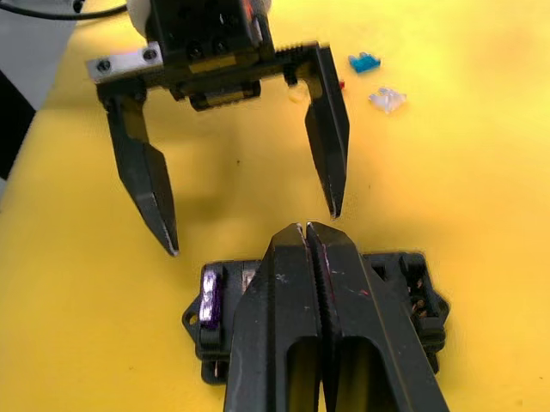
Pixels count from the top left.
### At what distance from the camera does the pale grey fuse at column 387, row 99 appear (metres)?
0.220m.

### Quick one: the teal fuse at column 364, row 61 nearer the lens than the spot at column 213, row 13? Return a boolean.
False

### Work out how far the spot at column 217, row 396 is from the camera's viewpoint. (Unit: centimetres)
13.8cm.

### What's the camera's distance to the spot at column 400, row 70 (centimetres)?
24.3cm.

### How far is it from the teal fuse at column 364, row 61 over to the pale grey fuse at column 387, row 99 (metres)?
0.041m.

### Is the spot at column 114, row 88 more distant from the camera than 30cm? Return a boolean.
False

